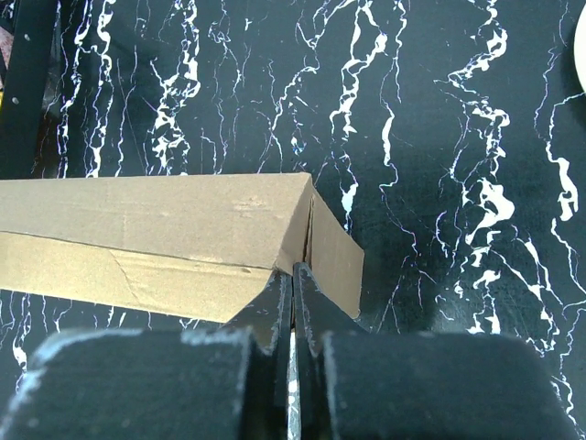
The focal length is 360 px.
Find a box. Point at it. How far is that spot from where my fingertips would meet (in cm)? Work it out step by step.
Where the fingertips would meet: pixel (292, 270), depth: about 14.9 cm
Box: pixel (189, 247), depth: about 16.1 cm
Ahead = object depth - fingertip depth = 16.1 - 14.9 = 1.2 cm
Right of the fingertips: about -4.6 cm
Down from the fingertips: about -0.9 cm
Total distance = sqrt(ahead^2 + right^2 + down^2) = sqrt(1.2^2 + (-4.6)^2 + (-0.9)^2) = 4.8 cm
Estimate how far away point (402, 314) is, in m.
0.309
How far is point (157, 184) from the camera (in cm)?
19.5
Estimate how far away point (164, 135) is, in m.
0.421
